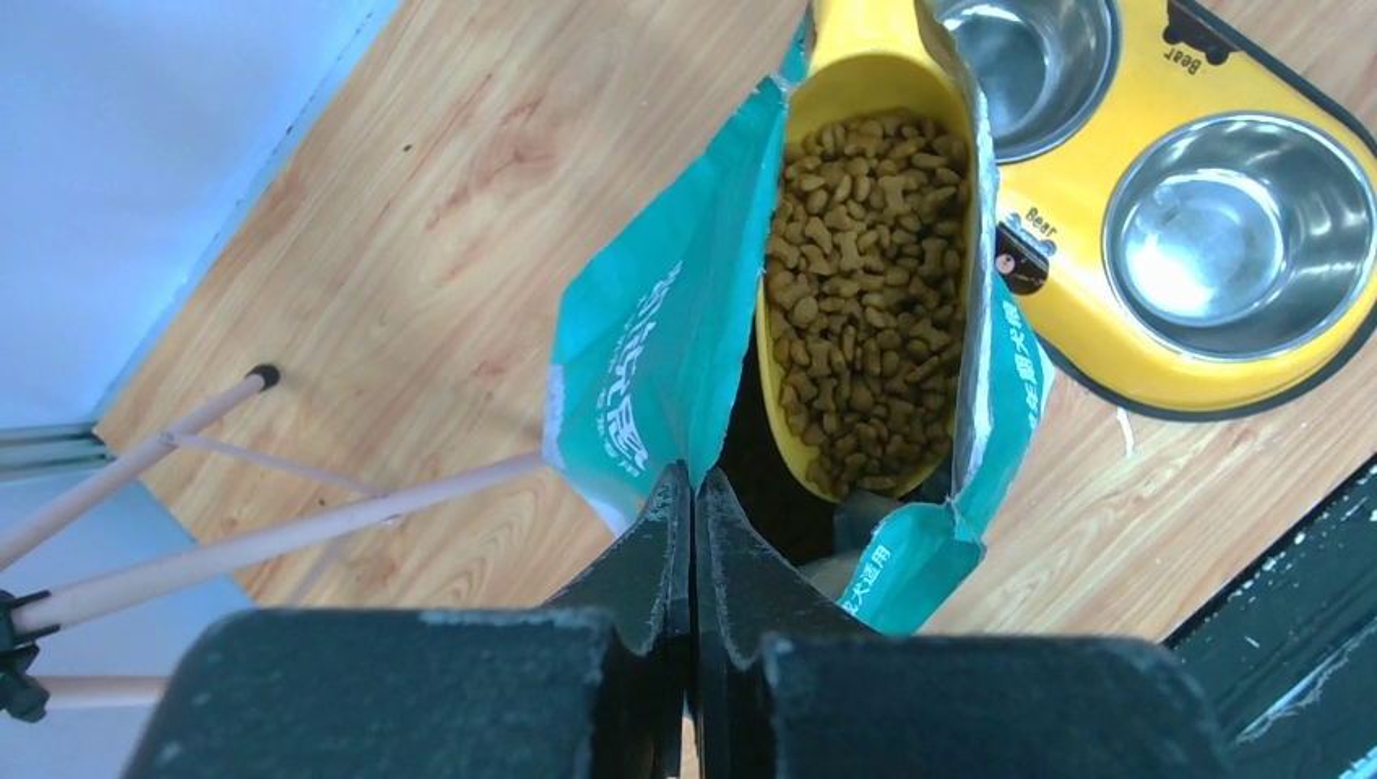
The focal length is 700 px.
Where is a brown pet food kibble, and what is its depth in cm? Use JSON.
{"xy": [867, 242], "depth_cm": 17.9}
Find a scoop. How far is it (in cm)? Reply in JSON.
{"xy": [882, 47], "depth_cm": 15.9}
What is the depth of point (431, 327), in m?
0.537
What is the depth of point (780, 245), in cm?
18.3
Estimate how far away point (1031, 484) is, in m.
0.461
